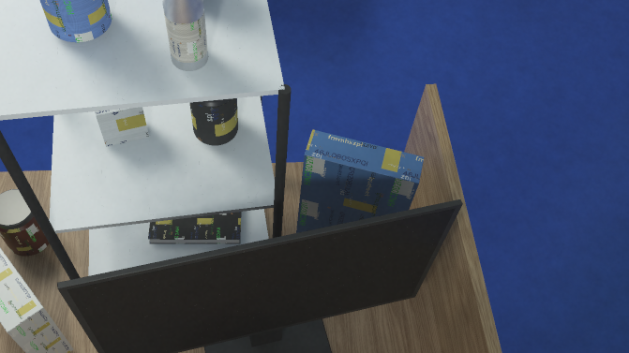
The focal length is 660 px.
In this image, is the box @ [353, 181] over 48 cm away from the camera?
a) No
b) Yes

b

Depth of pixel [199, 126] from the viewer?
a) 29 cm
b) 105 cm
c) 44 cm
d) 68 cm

b

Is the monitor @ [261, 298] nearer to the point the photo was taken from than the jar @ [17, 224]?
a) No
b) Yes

b

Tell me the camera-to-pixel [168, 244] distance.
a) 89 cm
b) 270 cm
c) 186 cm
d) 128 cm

d

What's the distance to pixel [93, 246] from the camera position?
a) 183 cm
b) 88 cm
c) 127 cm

c

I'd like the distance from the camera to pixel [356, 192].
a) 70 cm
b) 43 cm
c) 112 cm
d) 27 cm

c

